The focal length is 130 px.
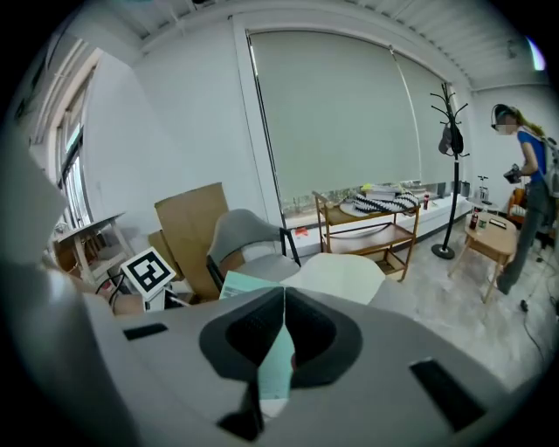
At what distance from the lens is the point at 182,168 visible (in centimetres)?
80.1

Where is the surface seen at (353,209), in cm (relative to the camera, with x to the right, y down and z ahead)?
(44.5, -8.8, 77.4)

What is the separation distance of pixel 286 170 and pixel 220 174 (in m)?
0.52

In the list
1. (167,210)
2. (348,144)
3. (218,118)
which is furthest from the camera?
(348,144)

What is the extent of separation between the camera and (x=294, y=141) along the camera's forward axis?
0.98 m

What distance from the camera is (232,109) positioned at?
71.4 centimetres

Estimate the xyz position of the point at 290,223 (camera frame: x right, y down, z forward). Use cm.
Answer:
(7.7, 0.1, 131.6)

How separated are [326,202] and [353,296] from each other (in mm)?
515

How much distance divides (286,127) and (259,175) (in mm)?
493

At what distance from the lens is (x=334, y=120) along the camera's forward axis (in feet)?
3.04

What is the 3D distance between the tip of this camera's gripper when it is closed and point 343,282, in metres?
0.68

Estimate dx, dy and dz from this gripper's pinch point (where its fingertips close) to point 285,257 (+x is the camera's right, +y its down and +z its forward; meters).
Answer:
(0.023, 0.181, 0.758)

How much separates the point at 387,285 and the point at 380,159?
1152mm

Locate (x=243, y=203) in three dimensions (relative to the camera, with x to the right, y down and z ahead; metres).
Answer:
(-0.286, -0.139, 0.929)

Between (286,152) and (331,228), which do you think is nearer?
(286,152)

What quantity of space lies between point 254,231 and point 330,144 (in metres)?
0.96

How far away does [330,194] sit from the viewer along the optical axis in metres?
1.17

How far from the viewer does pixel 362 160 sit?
3.444 ft

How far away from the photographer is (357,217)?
0.68 meters

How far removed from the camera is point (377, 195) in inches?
26.33

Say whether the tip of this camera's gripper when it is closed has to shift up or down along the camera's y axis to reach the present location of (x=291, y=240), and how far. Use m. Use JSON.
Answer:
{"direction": "down", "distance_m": 0.053}

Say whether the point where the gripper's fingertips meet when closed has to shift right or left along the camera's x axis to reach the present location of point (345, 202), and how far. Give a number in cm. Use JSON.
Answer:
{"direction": "right", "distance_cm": 44.4}

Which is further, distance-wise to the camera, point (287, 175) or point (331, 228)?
point (331, 228)

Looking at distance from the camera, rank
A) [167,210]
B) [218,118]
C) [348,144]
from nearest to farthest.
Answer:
1. [218,118]
2. [167,210]
3. [348,144]

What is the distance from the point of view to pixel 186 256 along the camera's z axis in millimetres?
947

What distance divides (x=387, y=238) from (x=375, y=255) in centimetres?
40.7
